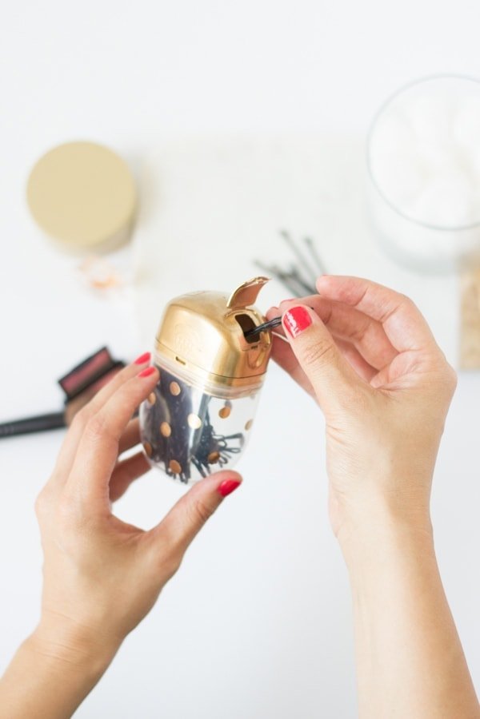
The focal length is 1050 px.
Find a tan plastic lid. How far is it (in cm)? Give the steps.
Location: (83, 196)
Endpoints: (40, 158), (129, 236)
Size in the image = √((129 − 40)² + (236 − 158)²) = 118 px
True size ≈ 7.5 cm
Depth = focal length × true size / size in the image = 1050 × 7.5 / 118 = 66.7 cm
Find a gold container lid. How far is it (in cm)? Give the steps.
Location: (216, 337)
Endpoints: (158, 328), (270, 345)
Size in the image = √((270 − 158)² + (345 − 328)²) = 113 px
True size ≈ 5.3 cm
Depth = focal length × true size / size in the image = 1050 × 5.3 / 113 = 49.2 cm
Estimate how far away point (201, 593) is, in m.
0.655
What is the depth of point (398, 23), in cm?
71.6
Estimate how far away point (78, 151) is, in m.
0.671
